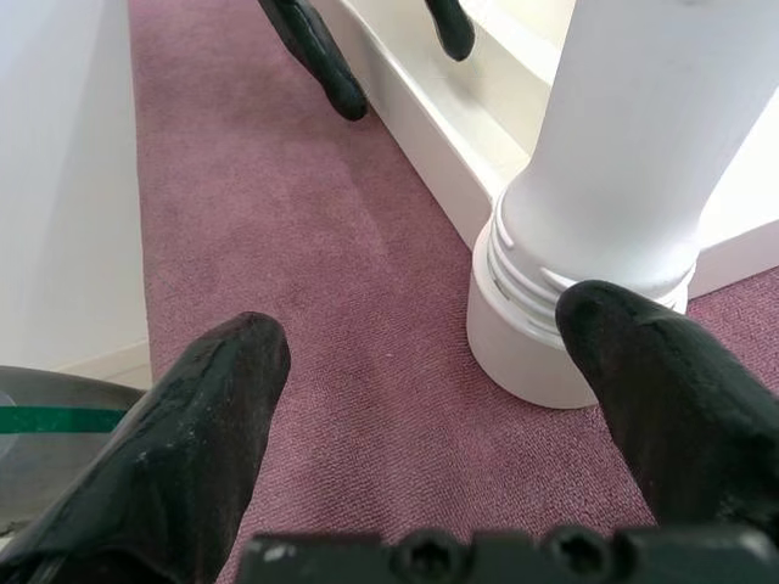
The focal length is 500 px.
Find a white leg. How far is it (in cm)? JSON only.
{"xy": [663, 84], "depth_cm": 8.1}
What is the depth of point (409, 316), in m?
0.192
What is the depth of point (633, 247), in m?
0.108
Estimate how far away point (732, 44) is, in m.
0.074
